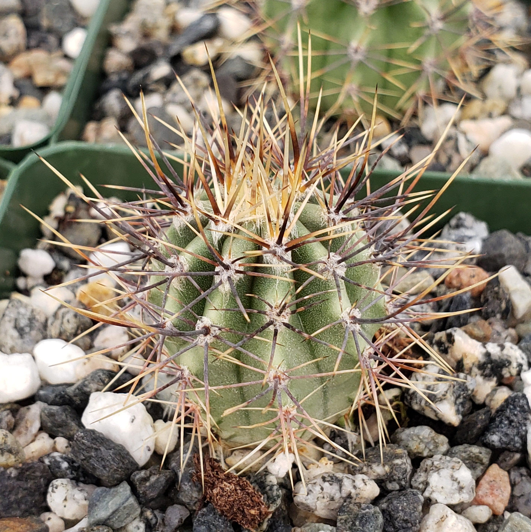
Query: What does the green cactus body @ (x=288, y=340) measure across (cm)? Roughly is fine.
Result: 3 centimetres
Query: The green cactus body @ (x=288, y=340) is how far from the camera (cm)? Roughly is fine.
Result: 13 centimetres
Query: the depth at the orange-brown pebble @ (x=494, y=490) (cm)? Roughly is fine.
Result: 14 centimetres
